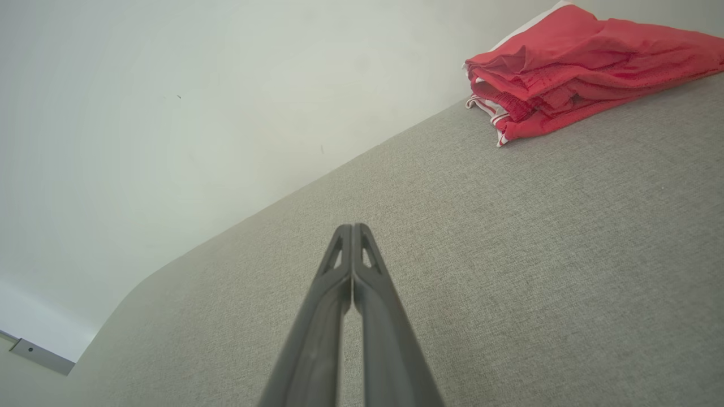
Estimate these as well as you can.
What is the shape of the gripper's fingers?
They are long and narrow, tapering toward the tips.
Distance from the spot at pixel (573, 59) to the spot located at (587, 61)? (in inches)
About 0.5 inches.
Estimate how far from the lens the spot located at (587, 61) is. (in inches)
About 8.7 inches.
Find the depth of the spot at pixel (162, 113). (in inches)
About 22.8 inches.
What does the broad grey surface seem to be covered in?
Woven fabric
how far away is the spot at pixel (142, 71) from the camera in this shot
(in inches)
About 21.0 inches.
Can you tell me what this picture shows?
A closed gripper points out over a grey fabric-like surface, with a bundle of red cloth with white trim lying near a pale wall.
